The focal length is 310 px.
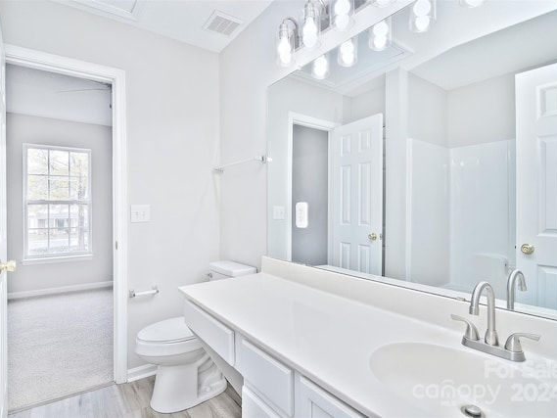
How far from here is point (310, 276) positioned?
1532 millimetres

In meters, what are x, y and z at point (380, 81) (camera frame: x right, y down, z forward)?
(0.43, -0.54, 1.31)

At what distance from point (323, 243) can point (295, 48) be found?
3.57 ft

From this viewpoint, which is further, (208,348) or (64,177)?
(64,177)

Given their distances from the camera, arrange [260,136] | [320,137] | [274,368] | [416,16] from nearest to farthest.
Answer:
[274,368], [416,16], [320,137], [260,136]

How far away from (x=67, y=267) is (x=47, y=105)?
213 centimetres

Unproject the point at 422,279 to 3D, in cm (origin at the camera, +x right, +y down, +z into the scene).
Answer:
(53, 26, 115)

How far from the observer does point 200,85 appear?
2.39 meters

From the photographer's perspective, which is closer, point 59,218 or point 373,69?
point 373,69

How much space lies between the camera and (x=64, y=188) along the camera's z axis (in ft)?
13.9

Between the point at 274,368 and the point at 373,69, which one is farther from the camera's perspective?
the point at 373,69

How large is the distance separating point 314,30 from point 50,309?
3.95 meters

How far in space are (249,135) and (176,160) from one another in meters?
0.59

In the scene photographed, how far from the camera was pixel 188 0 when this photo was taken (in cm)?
184

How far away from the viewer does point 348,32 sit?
1433mm

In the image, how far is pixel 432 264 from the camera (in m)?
1.13

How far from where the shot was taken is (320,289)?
4.81 feet

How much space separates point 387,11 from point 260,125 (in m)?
0.96

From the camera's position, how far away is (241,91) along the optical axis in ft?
7.21

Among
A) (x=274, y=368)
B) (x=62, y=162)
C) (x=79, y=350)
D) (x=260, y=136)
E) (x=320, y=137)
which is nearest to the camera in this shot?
(x=274, y=368)

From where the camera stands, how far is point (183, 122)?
90.8 inches

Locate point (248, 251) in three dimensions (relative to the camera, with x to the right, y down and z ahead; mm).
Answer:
(-211, 291, 2119)

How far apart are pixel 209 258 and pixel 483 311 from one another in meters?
1.89
